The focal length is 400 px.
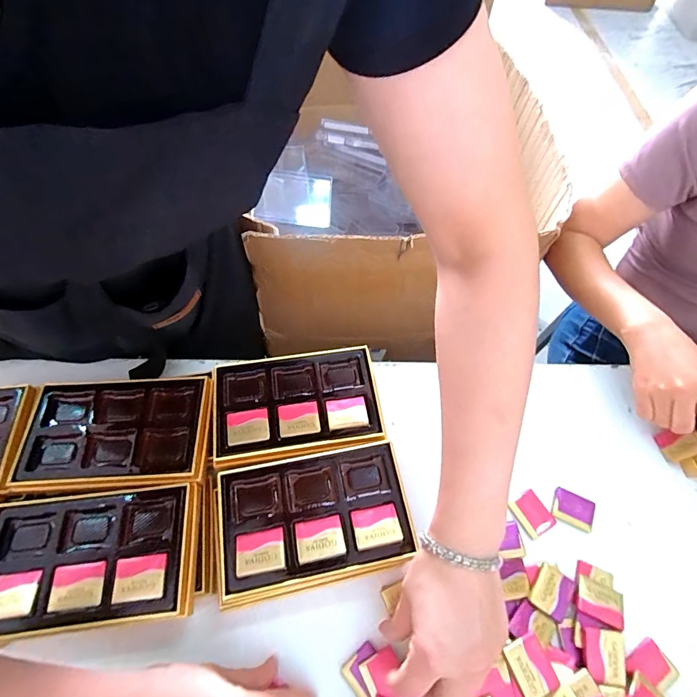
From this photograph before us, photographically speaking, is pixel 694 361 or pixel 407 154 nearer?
pixel 407 154

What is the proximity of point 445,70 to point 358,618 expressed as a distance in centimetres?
41.6

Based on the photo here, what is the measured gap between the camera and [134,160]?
175 mm

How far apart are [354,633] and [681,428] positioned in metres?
0.38

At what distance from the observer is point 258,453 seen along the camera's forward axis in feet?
1.25

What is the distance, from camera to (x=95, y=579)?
1.072 feet

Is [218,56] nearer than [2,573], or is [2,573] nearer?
[218,56]

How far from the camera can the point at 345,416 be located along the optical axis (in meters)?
0.40

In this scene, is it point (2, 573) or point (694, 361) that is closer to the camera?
point (2, 573)

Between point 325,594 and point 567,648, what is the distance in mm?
219

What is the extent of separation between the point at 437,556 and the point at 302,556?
0.12 meters

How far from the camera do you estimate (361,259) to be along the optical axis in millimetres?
515

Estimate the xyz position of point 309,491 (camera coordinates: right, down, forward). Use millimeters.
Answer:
(-35, 130, 367)

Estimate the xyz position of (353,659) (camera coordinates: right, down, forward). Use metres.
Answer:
(0.004, 0.270, 0.351)

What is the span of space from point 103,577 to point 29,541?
0.256 ft

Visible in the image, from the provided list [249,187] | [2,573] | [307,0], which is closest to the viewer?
[307,0]

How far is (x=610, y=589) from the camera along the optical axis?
14.83 inches

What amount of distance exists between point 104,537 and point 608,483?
1.643 ft

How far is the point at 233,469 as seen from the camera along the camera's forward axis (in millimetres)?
375

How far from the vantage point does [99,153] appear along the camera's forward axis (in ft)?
0.53

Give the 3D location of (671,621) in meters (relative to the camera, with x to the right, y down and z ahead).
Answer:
(0.297, 0.251, 0.370)

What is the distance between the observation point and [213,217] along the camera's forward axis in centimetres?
25.3

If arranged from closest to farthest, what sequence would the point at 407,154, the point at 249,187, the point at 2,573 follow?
1. the point at 407,154
2. the point at 249,187
3. the point at 2,573
